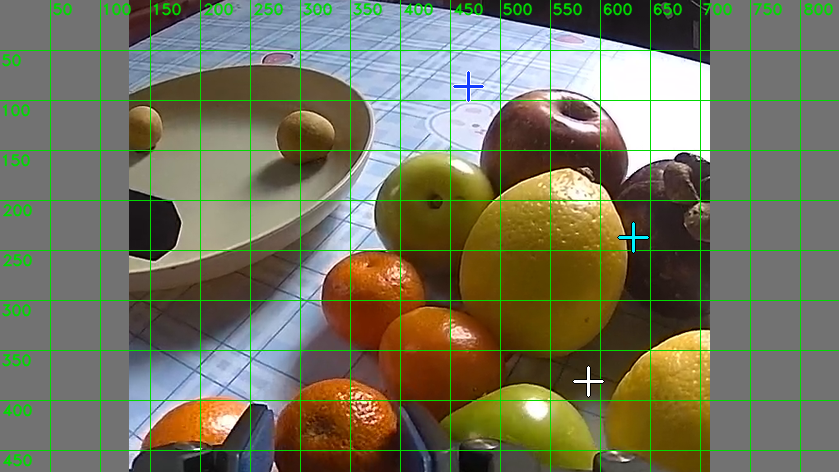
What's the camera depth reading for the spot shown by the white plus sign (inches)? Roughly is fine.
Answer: Looks like 8 inches.
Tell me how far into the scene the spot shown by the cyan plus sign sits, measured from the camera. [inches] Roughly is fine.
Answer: It's about 8 inches away.
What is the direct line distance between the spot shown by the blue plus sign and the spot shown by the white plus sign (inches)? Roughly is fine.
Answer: Around 9 inches.
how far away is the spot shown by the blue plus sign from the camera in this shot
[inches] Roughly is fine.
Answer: Its depth is about 15 inches.
